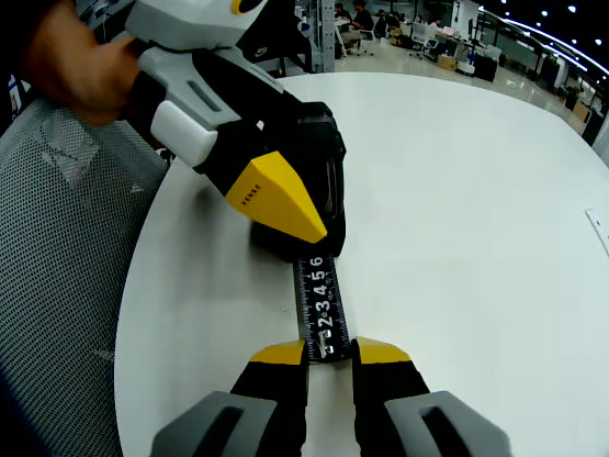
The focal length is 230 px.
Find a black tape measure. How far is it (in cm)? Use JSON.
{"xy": [320, 312], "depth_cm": 12.2}
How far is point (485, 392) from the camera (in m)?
0.095
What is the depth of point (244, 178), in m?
0.098
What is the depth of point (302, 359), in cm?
8.7
